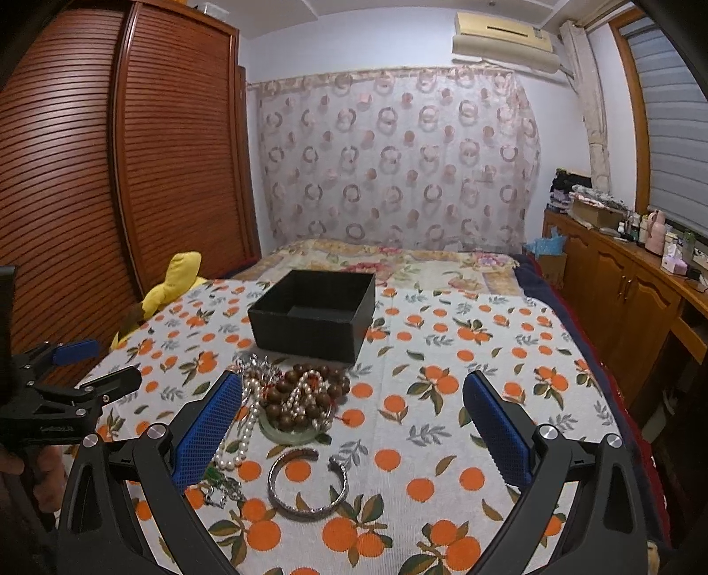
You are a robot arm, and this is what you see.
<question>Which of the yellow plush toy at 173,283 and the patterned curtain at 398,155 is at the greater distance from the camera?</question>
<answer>My answer is the patterned curtain.</answer>
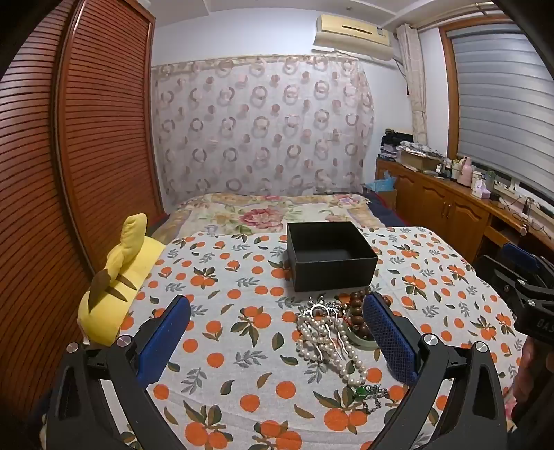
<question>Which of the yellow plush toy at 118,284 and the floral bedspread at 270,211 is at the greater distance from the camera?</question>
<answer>My answer is the floral bedspread.</answer>
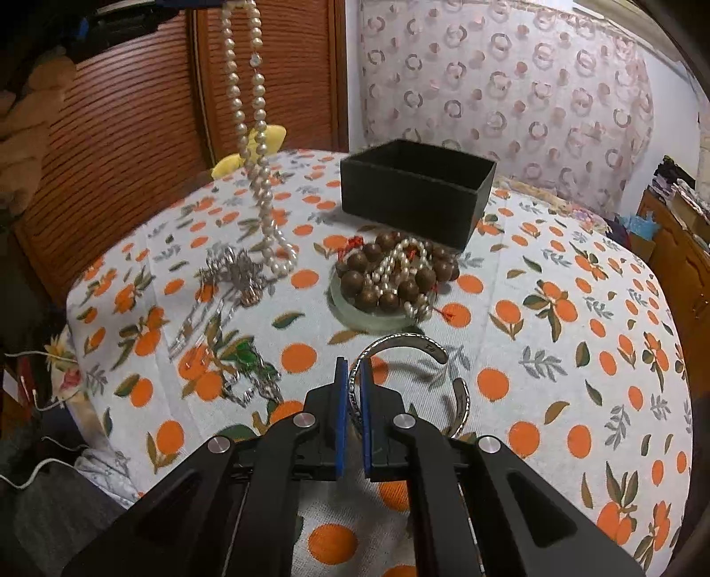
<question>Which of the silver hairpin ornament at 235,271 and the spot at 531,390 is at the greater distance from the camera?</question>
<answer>My answer is the silver hairpin ornament at 235,271.</answer>
